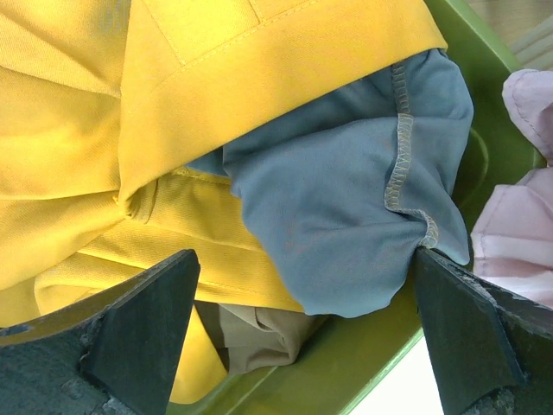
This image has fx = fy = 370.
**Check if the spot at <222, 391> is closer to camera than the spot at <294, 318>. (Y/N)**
N

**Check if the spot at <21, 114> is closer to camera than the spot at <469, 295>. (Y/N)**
N

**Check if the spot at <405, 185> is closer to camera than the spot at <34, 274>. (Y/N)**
Y

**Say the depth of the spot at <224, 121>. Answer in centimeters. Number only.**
17.2

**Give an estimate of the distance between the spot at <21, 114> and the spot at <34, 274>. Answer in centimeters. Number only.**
9.7

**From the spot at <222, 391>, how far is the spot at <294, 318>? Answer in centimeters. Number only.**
11.3

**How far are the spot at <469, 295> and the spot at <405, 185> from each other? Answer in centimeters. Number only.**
7.7

